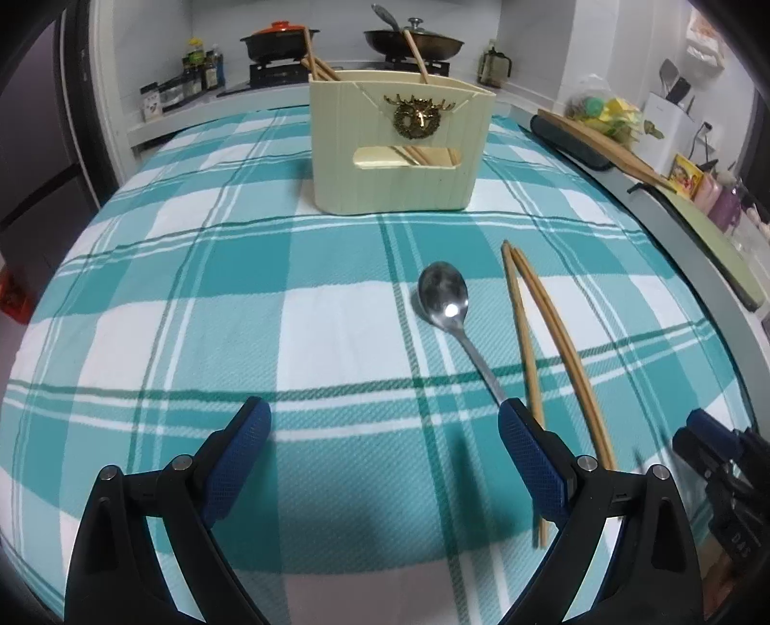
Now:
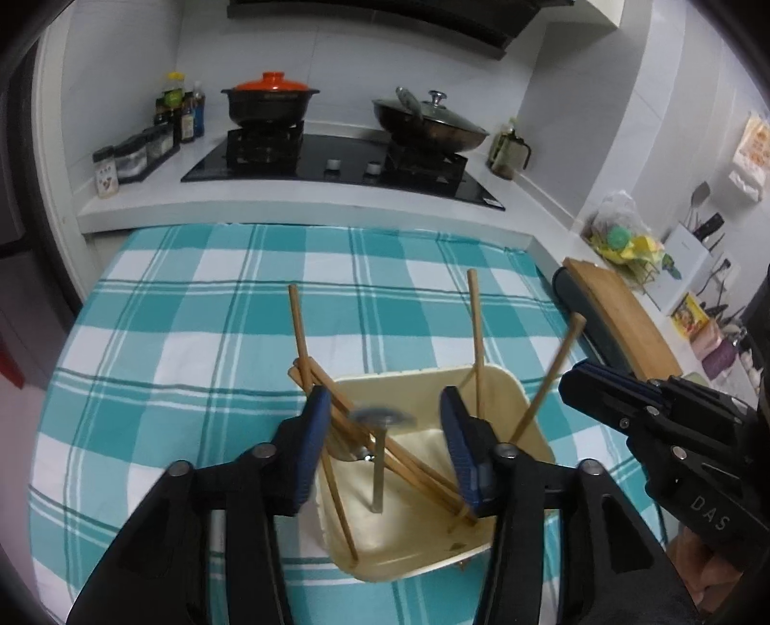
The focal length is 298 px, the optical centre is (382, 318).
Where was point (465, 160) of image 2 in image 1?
[447, 65]
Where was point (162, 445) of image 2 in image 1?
[198, 187]
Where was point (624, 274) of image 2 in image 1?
[611, 140]
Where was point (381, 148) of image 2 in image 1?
hidden
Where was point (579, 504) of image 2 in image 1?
on the gripper
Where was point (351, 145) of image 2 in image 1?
hidden
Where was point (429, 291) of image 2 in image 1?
hidden
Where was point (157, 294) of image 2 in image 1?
[203, 143]
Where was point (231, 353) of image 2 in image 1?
[262, 146]
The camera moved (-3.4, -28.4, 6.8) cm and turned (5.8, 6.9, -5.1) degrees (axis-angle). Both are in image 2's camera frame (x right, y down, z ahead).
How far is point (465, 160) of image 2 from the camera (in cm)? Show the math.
Match in image 1: (447, 65)
Lens distortion: too large to triangulate
Depth by eye: about 69.2 cm
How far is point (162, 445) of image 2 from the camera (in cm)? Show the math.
Match in image 1: (198, 187)
Lens distortion: too large to triangulate
Depth by eye: about 21.5 cm
